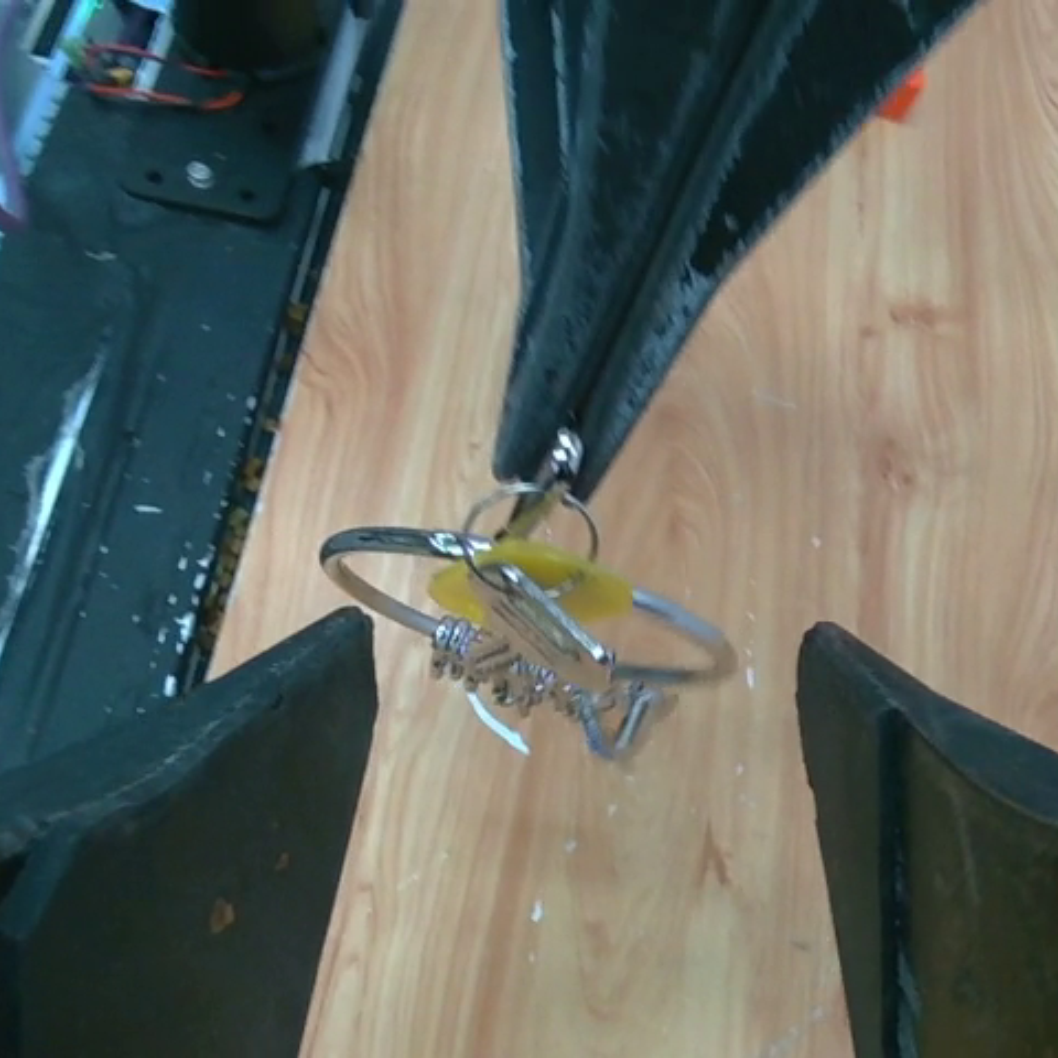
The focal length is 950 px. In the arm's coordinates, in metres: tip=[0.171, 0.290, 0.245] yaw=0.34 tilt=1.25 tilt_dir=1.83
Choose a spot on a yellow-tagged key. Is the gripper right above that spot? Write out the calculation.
Yellow-tagged key: pixel (596, 600)
Where the gripper would land: (585, 638)
Gap right in the image ~ -0.001 m
Gap up in the image ~ 0.003 m
Image right, in the arm's axes = (cos(yaw), sin(yaw)) = (cos(0.34), sin(0.34)) = (0.943, 0.333)
Image up, in the arm's axes = (-sin(yaw), cos(yaw)) = (-0.333, 0.943)
Move = gap right * image right + gap up * image up = -0.001 * (0.943, 0.333) + 0.003 * (-0.333, 0.943) = (-0.002, 0.002) m
New position = tip + move = (0.171, 0.290) + (-0.002, 0.002) = (0.169, 0.292) m
Length of the move = sqrt((-0.002)**2 + 0.002**2) = 0.003 m
Lined up (within 0.02 m)? 0.003 < 0.02, so yes
